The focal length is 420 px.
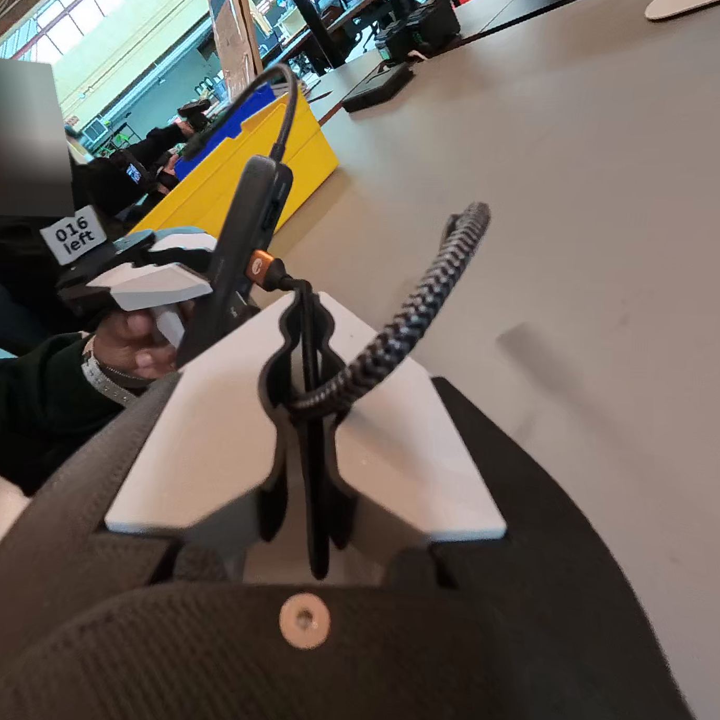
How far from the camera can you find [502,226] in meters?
0.262

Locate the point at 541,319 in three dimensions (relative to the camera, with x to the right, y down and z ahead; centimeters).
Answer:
(8.0, -2.0, 20.3)

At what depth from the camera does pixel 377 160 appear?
1.516 feet

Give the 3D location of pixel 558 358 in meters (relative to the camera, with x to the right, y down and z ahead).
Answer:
(0.080, -0.002, 0.186)

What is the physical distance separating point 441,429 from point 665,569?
0.089m

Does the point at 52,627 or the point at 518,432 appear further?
the point at 518,432

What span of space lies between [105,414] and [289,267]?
0.220 m

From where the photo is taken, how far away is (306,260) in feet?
1.310

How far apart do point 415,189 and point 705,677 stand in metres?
0.332

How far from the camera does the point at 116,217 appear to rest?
0.976 metres

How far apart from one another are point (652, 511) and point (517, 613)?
0.101 meters

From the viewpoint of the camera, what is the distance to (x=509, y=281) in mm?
229

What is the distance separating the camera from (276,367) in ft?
0.324

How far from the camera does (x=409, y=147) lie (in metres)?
0.434

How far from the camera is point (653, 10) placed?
31.5 cm

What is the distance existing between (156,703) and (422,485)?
4.6 centimetres

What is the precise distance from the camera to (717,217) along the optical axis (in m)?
0.187

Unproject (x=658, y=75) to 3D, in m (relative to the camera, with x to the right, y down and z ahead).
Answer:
(0.179, -0.176, 0.270)

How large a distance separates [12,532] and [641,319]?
0.665 ft

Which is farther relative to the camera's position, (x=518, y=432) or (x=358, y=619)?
(x=518, y=432)
